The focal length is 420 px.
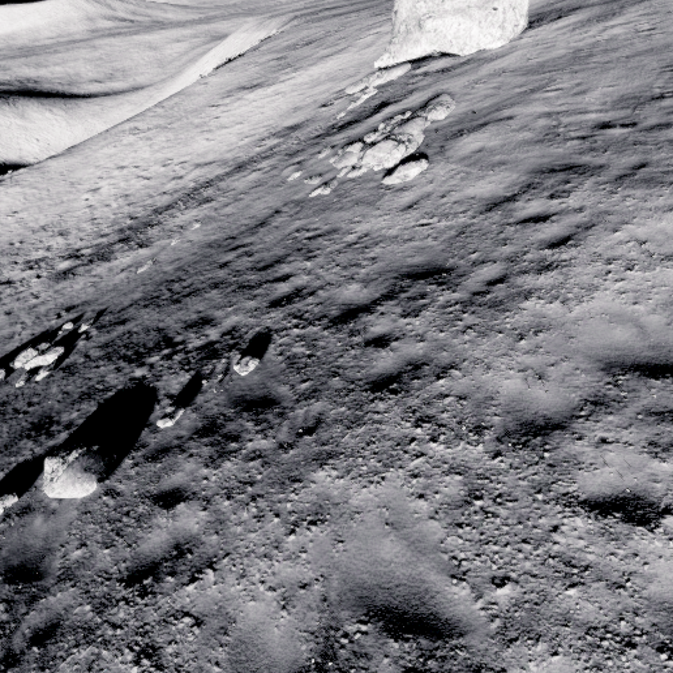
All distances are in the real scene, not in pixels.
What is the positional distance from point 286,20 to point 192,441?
296ft

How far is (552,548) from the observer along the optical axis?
426 centimetres

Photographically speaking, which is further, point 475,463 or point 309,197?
point 309,197

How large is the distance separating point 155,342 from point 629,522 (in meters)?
10.3

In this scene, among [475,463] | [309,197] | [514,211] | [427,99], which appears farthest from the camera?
[427,99]

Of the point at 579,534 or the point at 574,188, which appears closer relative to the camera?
the point at 579,534

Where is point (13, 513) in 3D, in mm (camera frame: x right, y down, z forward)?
(-5842, 3162, 7816)

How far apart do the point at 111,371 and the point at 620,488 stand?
10783mm

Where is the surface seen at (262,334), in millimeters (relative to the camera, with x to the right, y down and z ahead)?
(-1604, -75, 9114)

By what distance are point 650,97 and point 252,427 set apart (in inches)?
497

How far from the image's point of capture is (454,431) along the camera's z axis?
5.54m

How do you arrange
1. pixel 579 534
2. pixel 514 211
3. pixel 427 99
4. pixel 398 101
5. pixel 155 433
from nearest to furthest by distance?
pixel 579 534, pixel 155 433, pixel 514 211, pixel 427 99, pixel 398 101

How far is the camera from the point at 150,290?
1439cm

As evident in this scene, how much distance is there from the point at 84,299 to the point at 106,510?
12991 millimetres

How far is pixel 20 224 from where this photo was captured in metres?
31.3

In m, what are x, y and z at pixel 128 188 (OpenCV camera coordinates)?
(-15.03, -10.78, 29.45)

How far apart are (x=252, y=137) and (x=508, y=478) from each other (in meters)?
26.7

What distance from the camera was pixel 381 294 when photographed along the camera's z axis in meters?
8.44

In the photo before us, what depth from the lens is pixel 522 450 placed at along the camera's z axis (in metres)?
5.05

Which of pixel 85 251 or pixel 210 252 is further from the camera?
pixel 85 251

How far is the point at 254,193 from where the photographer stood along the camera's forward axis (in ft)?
58.9

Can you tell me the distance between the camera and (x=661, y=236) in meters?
6.66

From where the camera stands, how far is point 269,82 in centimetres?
3403
